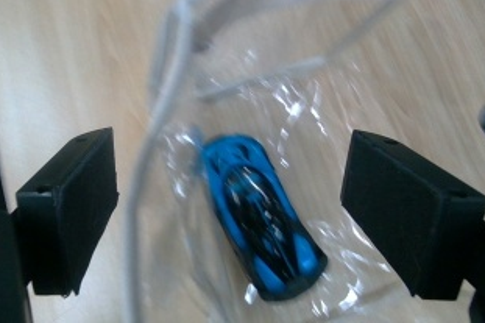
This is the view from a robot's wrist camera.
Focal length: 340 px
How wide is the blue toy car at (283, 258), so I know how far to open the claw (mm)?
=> Probably around 63 mm.
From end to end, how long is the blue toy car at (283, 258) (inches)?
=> About 5.8 in.
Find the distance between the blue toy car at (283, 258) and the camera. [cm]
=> It's about 28.6 cm away.
